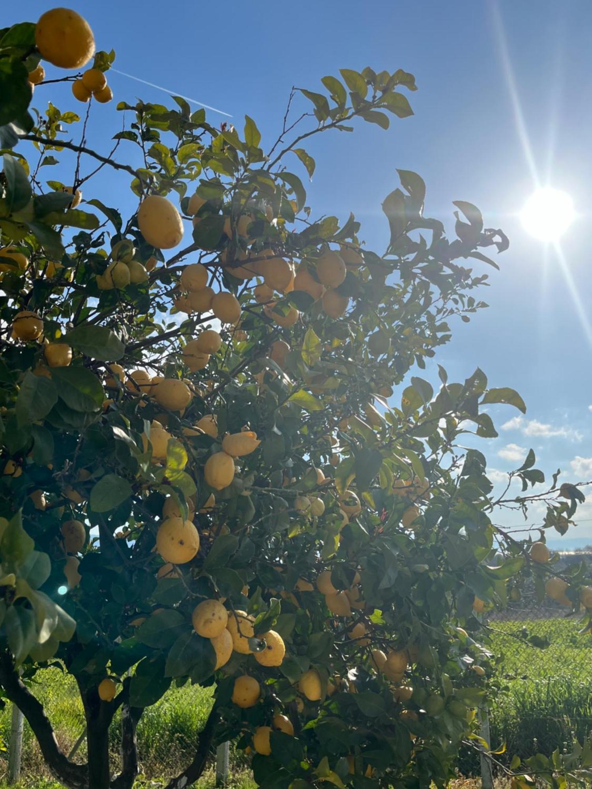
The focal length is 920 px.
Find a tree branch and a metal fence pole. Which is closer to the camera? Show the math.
Tree branch: at (79, 150), depth ~ 144.1 cm
Metal fence pole: at (15, 745), depth ~ 496.8 cm
Depths: 144.1 < 496.8
Answer: tree branch
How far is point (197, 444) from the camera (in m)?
1.69
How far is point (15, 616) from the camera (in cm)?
102.4
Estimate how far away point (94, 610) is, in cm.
186.5
